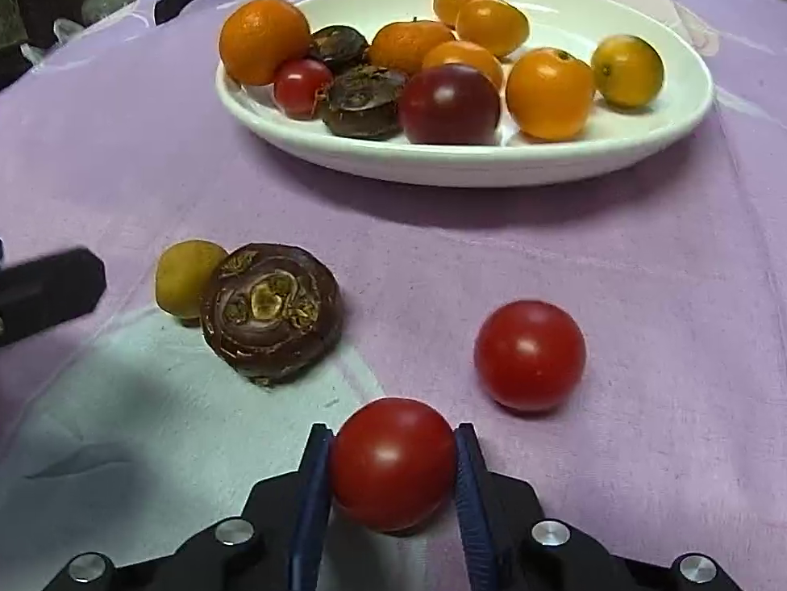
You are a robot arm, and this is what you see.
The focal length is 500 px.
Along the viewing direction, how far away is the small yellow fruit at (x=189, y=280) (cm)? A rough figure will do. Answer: Around 15 centimeters.
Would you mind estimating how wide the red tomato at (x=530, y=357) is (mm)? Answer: Around 29 millimeters.
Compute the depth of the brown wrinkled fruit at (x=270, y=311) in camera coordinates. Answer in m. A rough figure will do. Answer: Around 0.14 meters.
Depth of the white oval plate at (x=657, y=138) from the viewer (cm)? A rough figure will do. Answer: Around 15 centimeters.
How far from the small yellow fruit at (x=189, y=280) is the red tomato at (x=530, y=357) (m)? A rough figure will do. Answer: Around 0.11 meters.
